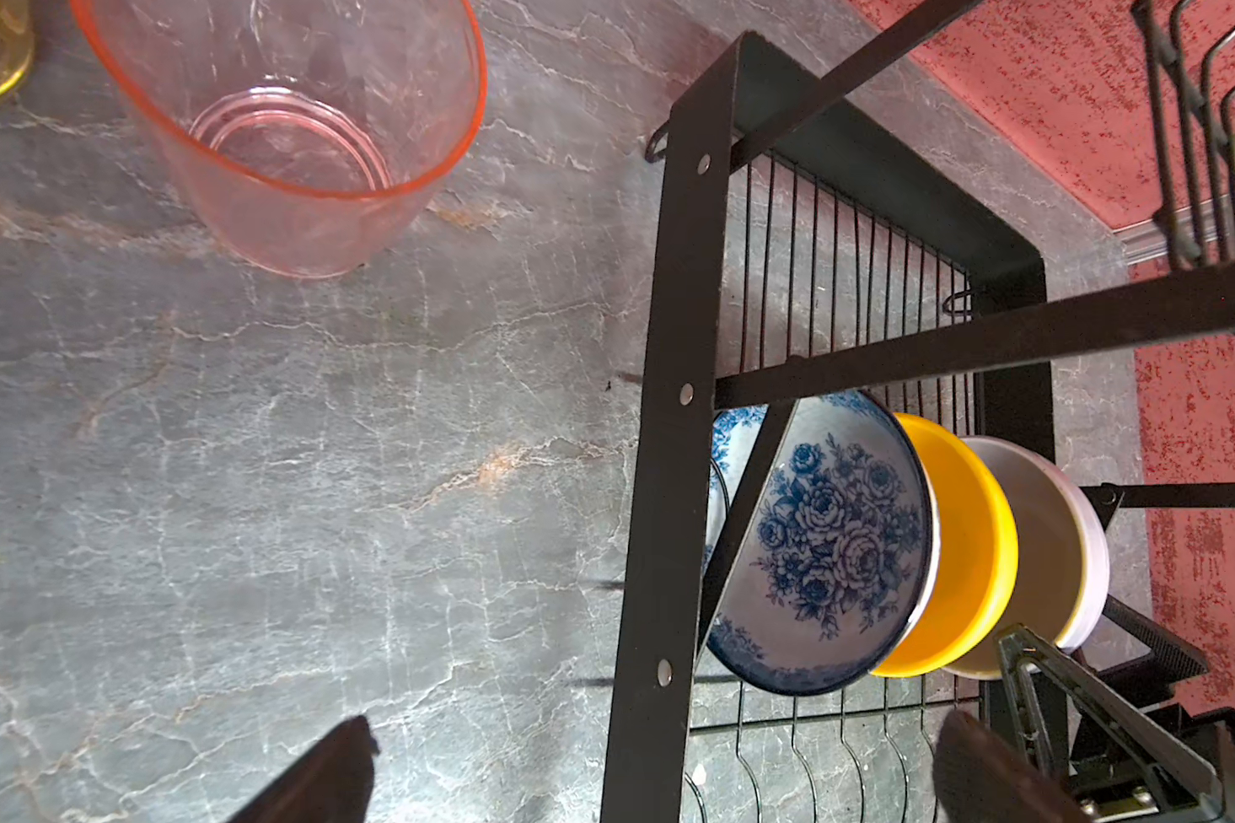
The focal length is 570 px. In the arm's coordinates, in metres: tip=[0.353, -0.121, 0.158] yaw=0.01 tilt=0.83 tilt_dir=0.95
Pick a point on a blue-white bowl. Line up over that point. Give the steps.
Blue-white bowl: pixel (825, 593)
Spot straight below the gripper: (435, 627)
Gap right in the picture ≈ 0.139 m
Gap up in the picture ≈ 0.009 m
Picture right, in the arm's axes = (cos(yaw), sin(yaw)) = (cos(0.01), sin(0.01)) = (1.000, 0.010)
Picture up, in the arm's axes = (-sin(yaw), cos(yaw)) = (-0.010, 1.000)
Move = gap right * picture right + gap up * picture up = 0.139 * (1.000, 0.010) + 0.009 * (-0.010, 1.000) = (0.139, 0.010) m
Target = tip + move = (0.353, -0.121) + (0.139, 0.010) = (0.492, -0.111) m
Length of the move = sqrt(0.139^2 + 0.010^2) = 0.139 m
Lined up to begin with (within 0.02 m)? 0.139 >= 0.02, so no
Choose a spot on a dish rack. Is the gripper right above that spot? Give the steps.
Dish rack: pixel (837, 273)
Spot straight below the gripper: (435, 627)
Gap right in the picture ≈ 0.236 m
Gap up in the picture ≈ 0.186 m
Picture right, in the arm's axes = (cos(yaw), sin(yaw)) = (cos(0.01), sin(0.01)) = (1.000, 0.010)
Picture up, in the arm's axes = (-sin(yaw), cos(yaw)) = (-0.010, 1.000)
Move = gap right * picture right + gap up * picture up = 0.236 * (1.000, 0.010) + 0.186 * (-0.010, 1.000) = (0.234, 0.188) m
Target = tip + move = (0.353, -0.121) + (0.234, 0.188) = (0.587, 0.067) m
Length of the move = sqrt(0.234^2 + 0.188^2) = 0.300 m
Lined up (within 0.02 m)? 0.300 >= 0.02, so no
